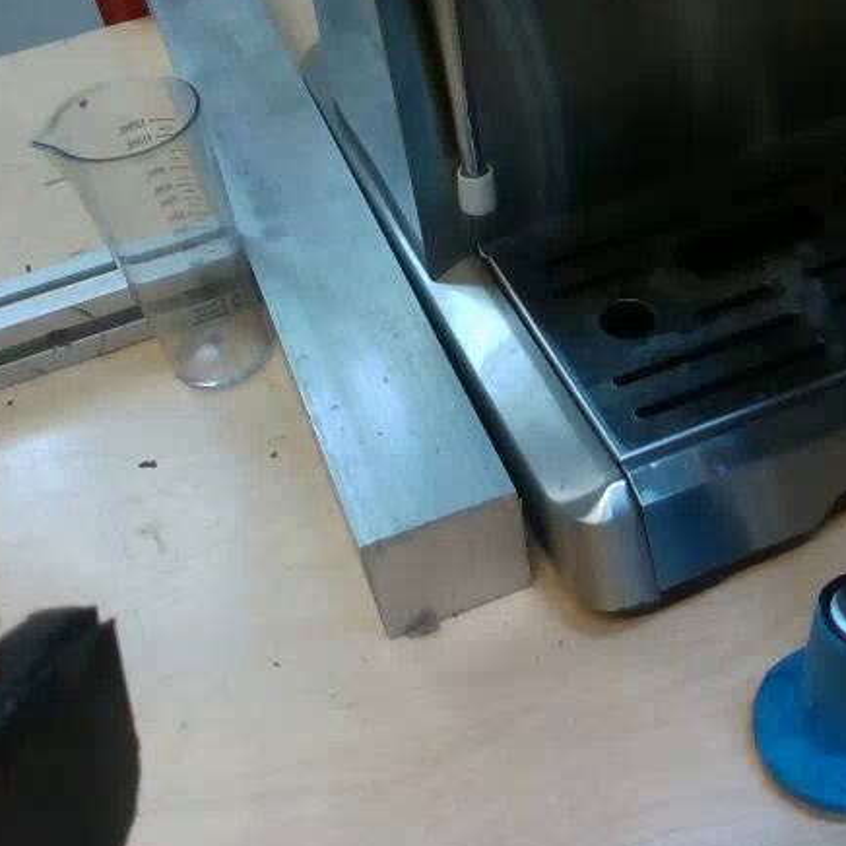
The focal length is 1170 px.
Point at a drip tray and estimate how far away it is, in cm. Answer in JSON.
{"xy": [716, 480], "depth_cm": 34.9}
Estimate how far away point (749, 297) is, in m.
0.392
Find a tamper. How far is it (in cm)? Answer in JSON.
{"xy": [843, 703], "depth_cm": 30.7}
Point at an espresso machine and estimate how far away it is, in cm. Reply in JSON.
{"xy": [734, 43], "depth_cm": 40.6}
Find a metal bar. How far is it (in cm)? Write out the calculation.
Pixel: (348, 373)
Opposite edges: (263, 296), (391, 249)
Span in the image = sqrt((391 - 263)^2 + (296 - 249)^2) = 136 px
Physical span: about 5.0 cm
Distance = focal length * physical span / span in the image = 1170 * 5.0 / 136 = 43.0 cm
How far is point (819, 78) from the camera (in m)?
0.431
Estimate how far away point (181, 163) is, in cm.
39.9
